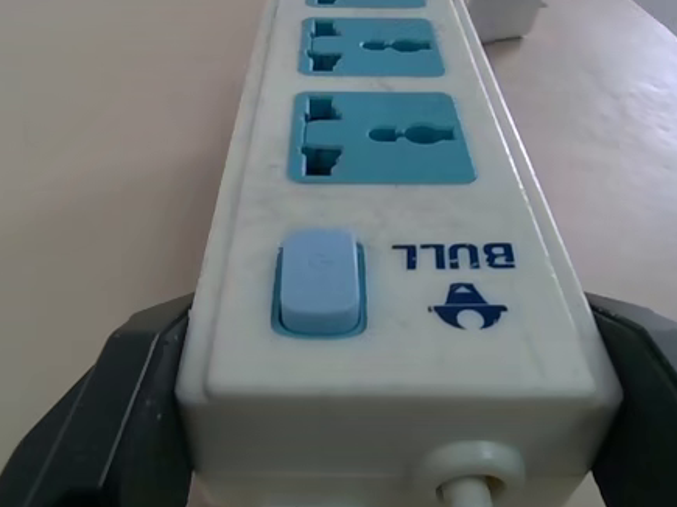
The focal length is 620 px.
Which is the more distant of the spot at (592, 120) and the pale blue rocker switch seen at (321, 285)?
spot at (592, 120)
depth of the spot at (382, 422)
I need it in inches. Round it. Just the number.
3
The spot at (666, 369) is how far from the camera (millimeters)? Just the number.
71
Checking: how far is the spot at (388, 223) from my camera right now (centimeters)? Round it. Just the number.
10
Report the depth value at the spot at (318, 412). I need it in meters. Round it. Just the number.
0.08
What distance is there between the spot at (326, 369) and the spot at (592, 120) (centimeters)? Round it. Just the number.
20
